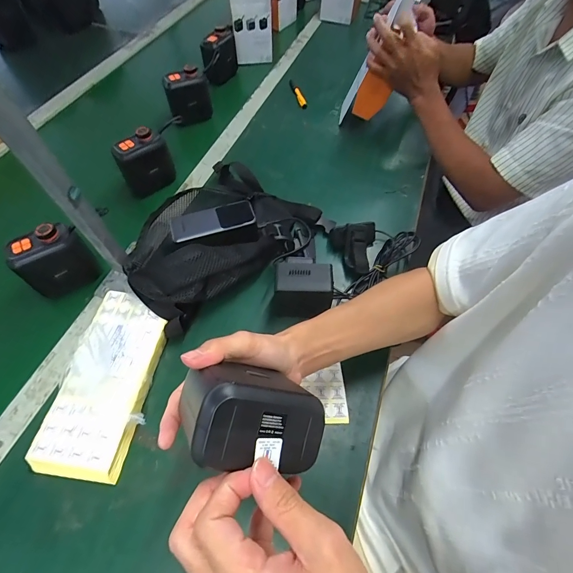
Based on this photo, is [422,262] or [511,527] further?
[422,262]

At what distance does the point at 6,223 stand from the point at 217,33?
0.643 metres

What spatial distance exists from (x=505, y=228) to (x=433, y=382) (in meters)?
0.194

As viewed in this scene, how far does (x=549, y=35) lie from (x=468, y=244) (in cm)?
50.9

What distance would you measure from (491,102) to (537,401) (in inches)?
27.72

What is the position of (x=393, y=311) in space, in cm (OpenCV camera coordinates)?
(11.9, 2.8, 36.3)

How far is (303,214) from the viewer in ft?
1.796

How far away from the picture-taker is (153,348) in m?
0.419

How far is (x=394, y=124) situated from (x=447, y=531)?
0.665 meters

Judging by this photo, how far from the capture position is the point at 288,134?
688mm

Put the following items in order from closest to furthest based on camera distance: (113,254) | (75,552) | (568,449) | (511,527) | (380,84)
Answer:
(568,449) < (511,527) < (75,552) < (113,254) < (380,84)

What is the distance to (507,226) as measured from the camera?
1.029 ft

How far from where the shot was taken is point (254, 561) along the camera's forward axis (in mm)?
160

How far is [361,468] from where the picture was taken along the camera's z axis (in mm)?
365

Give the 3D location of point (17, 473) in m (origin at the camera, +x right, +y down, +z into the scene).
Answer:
(-0.301, 0.209, 0.365)

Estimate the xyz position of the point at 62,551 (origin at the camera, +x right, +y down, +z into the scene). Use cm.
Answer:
(-22.5, 26.7, 32.8)

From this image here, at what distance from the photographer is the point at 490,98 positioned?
27.45 inches

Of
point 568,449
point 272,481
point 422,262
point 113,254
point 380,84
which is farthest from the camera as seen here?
point 422,262

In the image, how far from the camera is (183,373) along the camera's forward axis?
433mm

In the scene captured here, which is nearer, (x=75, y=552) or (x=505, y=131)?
(x=75, y=552)

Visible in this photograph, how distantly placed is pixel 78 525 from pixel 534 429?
1.441 feet

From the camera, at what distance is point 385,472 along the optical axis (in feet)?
1.501
